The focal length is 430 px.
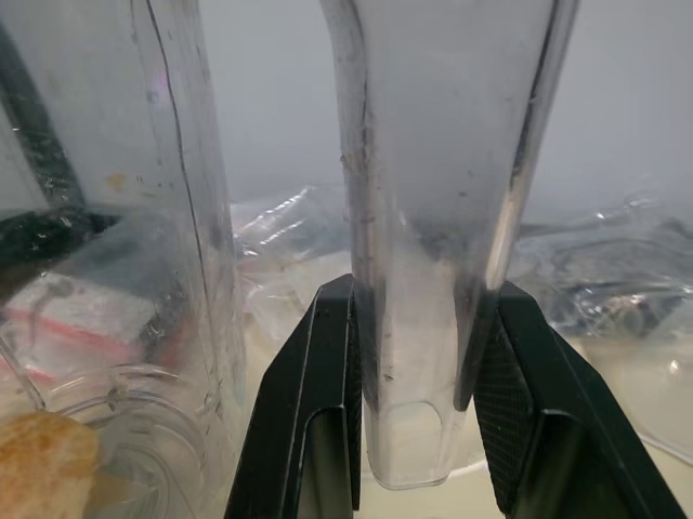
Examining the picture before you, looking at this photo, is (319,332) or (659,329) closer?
(319,332)

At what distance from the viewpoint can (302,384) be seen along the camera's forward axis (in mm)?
62

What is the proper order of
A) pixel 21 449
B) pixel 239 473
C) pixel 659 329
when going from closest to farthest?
pixel 239 473 → pixel 21 449 → pixel 659 329

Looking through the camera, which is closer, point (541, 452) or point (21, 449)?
point (541, 452)

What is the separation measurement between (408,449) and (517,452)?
0.03 meters

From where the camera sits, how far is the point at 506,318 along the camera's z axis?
7.0 centimetres

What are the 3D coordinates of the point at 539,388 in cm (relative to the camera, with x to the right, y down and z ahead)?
(2.8, 1.8, 6.0)

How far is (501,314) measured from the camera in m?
0.07

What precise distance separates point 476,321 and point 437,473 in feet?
0.17

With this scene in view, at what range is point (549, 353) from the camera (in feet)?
0.21

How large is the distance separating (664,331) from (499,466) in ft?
1.06

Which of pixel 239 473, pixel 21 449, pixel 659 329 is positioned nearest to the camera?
pixel 239 473

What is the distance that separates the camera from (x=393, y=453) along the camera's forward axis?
0.09 meters

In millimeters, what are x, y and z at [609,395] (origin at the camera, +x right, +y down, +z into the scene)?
(38, 20, 62)

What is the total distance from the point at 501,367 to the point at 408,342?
1.5 centimetres

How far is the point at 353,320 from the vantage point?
0.246ft

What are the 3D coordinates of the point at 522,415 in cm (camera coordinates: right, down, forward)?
(2.5, 2.2, 6.1)

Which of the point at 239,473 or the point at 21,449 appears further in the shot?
the point at 21,449

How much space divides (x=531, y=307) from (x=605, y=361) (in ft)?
1.06

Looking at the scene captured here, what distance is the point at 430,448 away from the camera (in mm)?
92

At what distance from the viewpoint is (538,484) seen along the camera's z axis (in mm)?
61

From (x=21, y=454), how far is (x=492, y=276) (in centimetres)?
11.6

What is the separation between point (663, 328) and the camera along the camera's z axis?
0.31m
